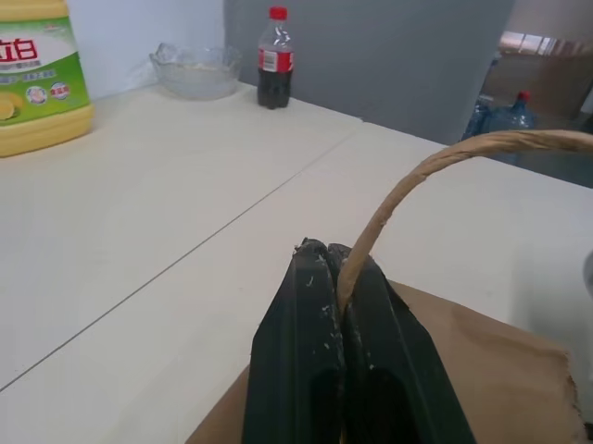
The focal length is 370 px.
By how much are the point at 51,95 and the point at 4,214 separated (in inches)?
7.03

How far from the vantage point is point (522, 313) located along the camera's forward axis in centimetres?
31.4

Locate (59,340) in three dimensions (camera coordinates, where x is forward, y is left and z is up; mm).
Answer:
(267, 176, -90)

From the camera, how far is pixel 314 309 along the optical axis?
0.064 metres

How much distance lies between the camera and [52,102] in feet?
1.537

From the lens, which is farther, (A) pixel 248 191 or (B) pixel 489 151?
(A) pixel 248 191

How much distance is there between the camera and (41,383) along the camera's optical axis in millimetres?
240

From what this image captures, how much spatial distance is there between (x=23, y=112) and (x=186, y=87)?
28.0 cm

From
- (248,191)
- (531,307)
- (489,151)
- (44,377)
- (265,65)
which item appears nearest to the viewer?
(489,151)

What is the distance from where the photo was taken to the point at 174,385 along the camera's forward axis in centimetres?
24.7

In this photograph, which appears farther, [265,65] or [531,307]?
[265,65]

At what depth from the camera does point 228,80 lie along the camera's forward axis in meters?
0.705

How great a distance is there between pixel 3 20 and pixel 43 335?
35.9 cm

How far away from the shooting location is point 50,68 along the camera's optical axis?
449mm

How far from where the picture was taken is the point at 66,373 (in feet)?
0.812

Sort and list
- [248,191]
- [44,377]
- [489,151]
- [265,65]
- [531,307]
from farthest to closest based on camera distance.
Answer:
[265,65], [248,191], [531,307], [44,377], [489,151]

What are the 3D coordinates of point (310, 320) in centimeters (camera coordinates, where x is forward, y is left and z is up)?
(6.2, -0.3, -1.7)

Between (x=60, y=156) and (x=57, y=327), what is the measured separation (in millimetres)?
297

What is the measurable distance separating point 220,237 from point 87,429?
195mm

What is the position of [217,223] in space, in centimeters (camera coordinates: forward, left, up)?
(38.7, 8.4, -0.2)

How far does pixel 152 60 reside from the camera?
26.06 inches

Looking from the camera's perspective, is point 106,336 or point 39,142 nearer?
point 106,336
